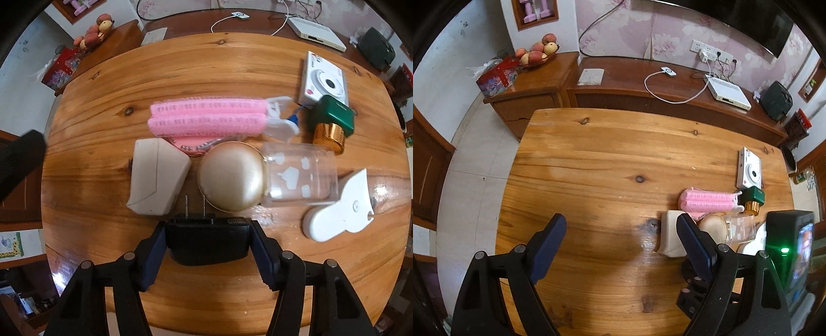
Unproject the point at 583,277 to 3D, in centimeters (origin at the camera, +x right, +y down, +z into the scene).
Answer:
(-4.6, 13.3, 16.6)

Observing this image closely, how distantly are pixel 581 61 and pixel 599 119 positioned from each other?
89.1 centimetres

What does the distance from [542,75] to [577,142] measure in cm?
64.5

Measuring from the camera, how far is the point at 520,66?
1.895ft

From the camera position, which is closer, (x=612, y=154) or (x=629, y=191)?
(x=629, y=191)

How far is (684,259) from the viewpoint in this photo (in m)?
0.18

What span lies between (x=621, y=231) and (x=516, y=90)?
29.97 inches

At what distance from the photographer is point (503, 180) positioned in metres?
0.88

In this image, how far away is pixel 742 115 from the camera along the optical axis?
0.72 metres

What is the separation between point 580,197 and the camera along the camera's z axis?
20.8cm

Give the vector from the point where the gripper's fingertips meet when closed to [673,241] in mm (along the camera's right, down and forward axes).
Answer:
(63, 46, 37)

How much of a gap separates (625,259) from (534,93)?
73.3 centimetres

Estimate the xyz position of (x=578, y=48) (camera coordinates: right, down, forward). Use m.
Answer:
(-0.251, -0.754, 0.723)

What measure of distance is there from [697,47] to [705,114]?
0.48 m

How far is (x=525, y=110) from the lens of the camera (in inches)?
27.11

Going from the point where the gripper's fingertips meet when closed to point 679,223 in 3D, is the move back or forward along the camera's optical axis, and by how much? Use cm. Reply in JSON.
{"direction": "back", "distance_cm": 2.3}

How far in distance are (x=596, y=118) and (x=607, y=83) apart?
0.59m

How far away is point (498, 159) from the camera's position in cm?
93.5

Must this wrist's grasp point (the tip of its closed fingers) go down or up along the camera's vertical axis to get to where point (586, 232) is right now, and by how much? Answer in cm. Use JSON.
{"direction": "down", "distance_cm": 4.2}

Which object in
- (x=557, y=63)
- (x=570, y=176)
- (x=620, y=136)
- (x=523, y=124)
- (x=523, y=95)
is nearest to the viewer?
(x=570, y=176)

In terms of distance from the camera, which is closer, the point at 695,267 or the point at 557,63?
the point at 695,267

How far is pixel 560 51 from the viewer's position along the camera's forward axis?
0.71 meters

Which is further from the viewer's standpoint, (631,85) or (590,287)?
(631,85)

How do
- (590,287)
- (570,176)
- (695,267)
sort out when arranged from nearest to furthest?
(695,267), (590,287), (570,176)

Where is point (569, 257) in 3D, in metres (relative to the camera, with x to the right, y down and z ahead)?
(-0.065, 0.108, 0.176)

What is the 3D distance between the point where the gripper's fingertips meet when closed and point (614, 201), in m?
0.08

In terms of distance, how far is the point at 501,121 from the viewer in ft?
3.53
